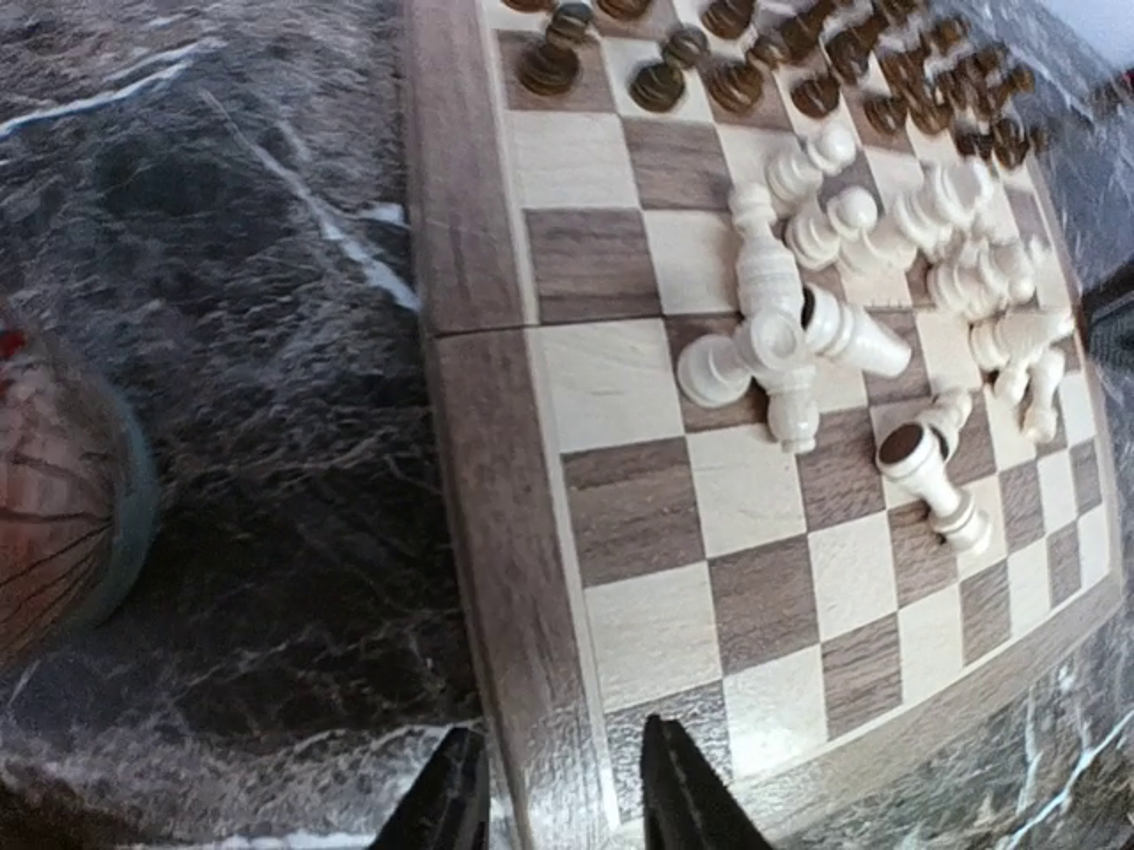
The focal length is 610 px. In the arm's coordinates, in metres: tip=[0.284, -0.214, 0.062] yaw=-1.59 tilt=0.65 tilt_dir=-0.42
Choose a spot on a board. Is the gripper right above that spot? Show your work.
Board: at (737, 588)
Going straight down, the gripper lands at: (525, 703)
Offset right in the picture ≈ 0.052 m
Offset up in the picture ≈ 0.022 m
Picture right, in the arm's axes = (cos(yaw), sin(yaw)) = (cos(-1.59), sin(-1.59)) = (-0.019, -1.000)
Picture up, in the arm's axes = (-sin(yaw), cos(yaw)) = (1.000, -0.019)
Move = offset right × picture right + offset up × picture up = 0.052 × (-0.019, -1.000) + 0.022 × (1.000, -0.019) = (0.021, -0.052) m
Target = tip + move = (0.284, -0.214) + (0.021, -0.052) = (0.305, -0.266) m
Distance to move = √(0.021² + (-0.052)²) = 0.056 m
Lined up (within 0.02 m)? 0.056 ≥ 0.02, so no
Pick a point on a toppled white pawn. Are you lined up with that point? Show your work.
Toppled white pawn: at (817, 234)
Going straight down, the gripper lands at: (525, 703)
Offset right in the picture ≈ 0.079 m
Offset up in the picture ≈ 0.113 m
Picture right, in the arm's axes = (cos(yaw), sin(yaw)) = (cos(-1.59), sin(-1.59)) = (-0.019, -1.000)
Picture up, in the arm's axes = (-sin(yaw), cos(yaw)) = (1.000, -0.019)
Move = offset right × picture right + offset up × picture up = 0.079 × (-0.019, -1.000) + 0.113 × (1.000, -0.019) = (0.111, -0.081) m
Target = tip + move = (0.284, -0.214) + (0.111, -0.081) = (0.395, -0.295) m
Distance to move = √(0.111² + (-0.081)²) = 0.137 m
Lined up (within 0.02 m)? 0.137 ≥ 0.02, so no
